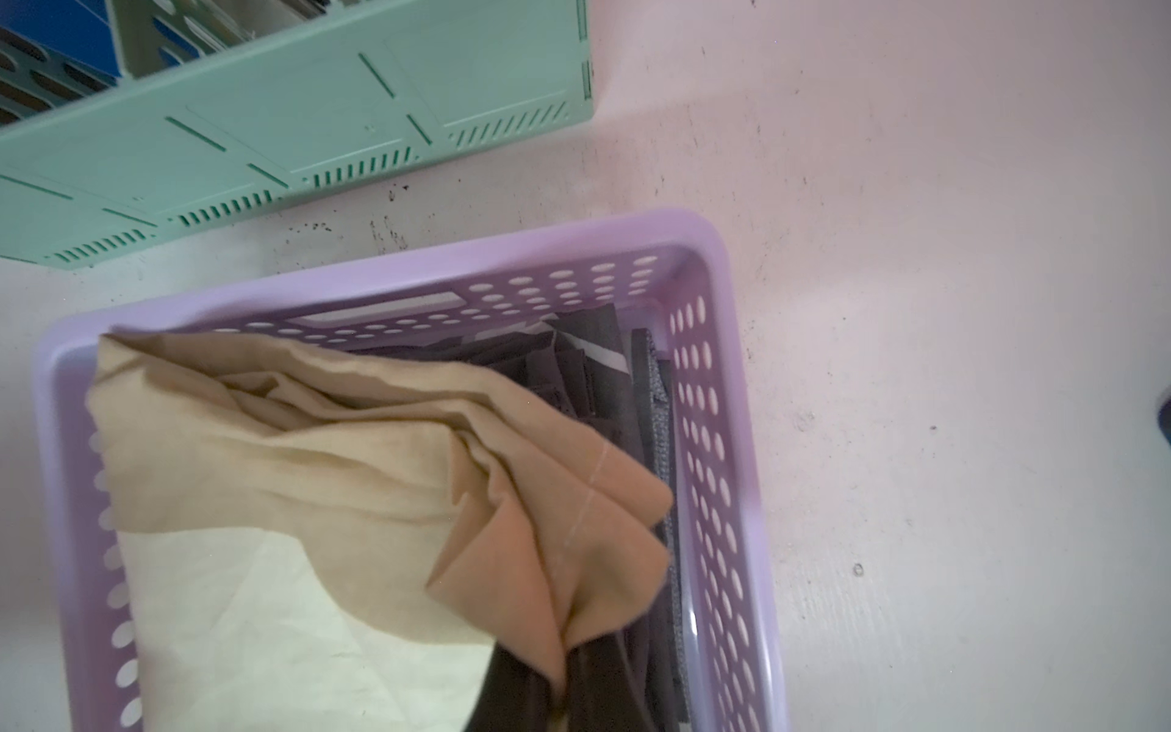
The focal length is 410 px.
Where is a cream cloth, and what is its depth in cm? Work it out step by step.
Position in the image: (433, 486)
Endpoints: (367, 629), (385, 358)
Size in the image = sqrt((385 - 367)^2 + (629 - 358)^2) = 272 px
True size ≈ 7.5 cm
Depth = focal length * true size / size in the image = 410 * 7.5 / 272 = 11.3 cm
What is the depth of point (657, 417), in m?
0.20
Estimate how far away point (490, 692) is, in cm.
6.3
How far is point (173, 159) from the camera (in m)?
0.18
